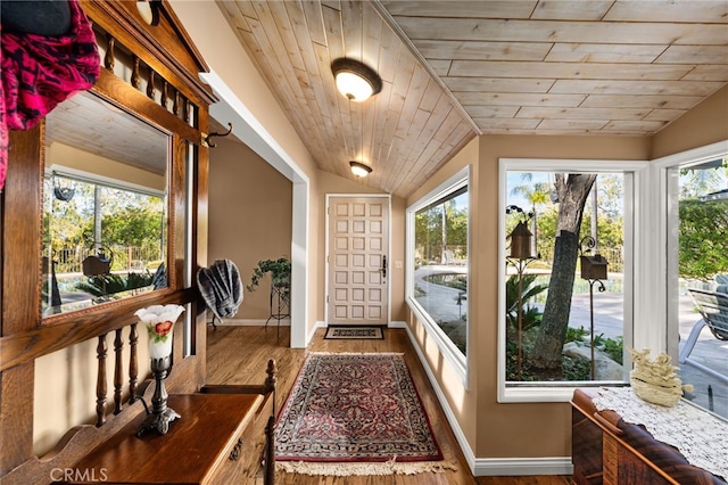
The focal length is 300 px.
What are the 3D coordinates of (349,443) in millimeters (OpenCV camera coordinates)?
(-98, 1390, 2098)

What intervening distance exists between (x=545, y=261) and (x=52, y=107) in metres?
2.36

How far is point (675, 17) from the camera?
1.11 m

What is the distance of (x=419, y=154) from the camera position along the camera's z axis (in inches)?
106

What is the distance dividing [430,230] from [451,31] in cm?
259

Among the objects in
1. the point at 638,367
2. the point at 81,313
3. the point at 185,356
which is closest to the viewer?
the point at 81,313

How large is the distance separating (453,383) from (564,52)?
7.09 ft

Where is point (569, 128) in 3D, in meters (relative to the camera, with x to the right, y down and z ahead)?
(1.21, -0.67, 1.78)

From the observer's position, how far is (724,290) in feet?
4.88

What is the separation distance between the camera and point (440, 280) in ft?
10.4

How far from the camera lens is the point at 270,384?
137 cm

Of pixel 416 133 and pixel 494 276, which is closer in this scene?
pixel 494 276

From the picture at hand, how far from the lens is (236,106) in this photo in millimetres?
1771

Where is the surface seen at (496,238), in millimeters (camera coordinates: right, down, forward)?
(817, -25, 1867)

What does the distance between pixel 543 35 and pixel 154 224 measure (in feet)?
5.51

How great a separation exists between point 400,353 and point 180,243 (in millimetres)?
3127

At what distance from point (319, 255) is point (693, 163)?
163 inches

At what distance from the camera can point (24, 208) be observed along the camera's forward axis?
0.67 meters

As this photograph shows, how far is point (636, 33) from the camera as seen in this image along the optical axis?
1178 millimetres

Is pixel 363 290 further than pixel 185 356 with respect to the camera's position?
Yes

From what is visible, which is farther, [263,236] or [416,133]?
[263,236]

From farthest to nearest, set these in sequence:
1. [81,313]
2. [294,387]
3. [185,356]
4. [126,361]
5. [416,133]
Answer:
1. [294,387]
2. [416,133]
3. [185,356]
4. [126,361]
5. [81,313]

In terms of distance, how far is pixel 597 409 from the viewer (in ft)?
4.74
